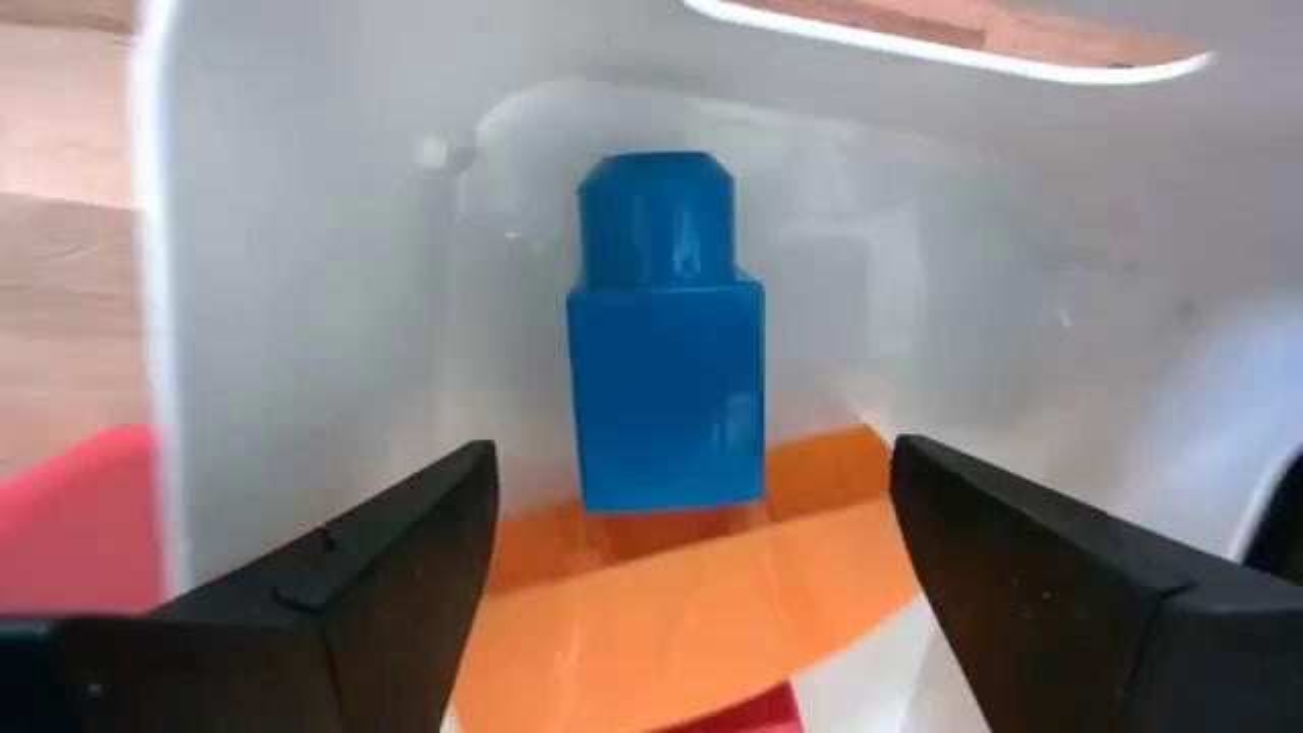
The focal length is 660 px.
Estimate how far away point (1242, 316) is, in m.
0.147
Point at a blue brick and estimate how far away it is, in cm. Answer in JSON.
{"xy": [668, 387], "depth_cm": 10.7}
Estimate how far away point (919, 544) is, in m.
0.098
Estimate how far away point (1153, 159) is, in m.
0.138
